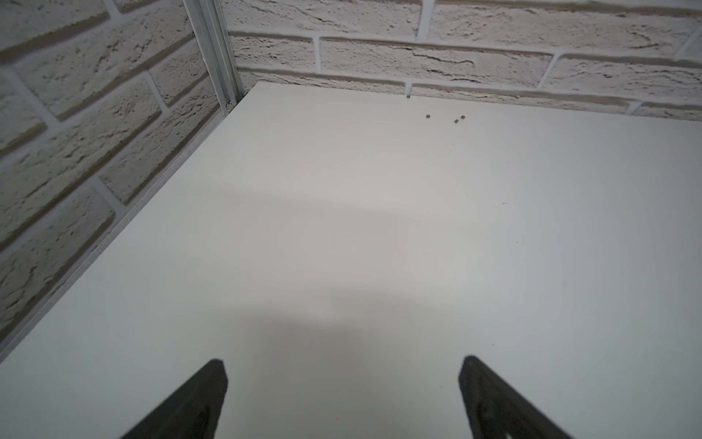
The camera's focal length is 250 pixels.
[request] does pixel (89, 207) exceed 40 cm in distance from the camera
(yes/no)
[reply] no
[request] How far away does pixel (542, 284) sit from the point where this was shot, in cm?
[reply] about 18.9 cm
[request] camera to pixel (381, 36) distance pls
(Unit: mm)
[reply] about 348 mm
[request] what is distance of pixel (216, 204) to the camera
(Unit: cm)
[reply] about 24.2 cm
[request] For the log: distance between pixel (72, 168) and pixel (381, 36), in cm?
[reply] about 38.1 cm
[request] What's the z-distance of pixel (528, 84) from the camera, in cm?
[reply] about 34.6 cm
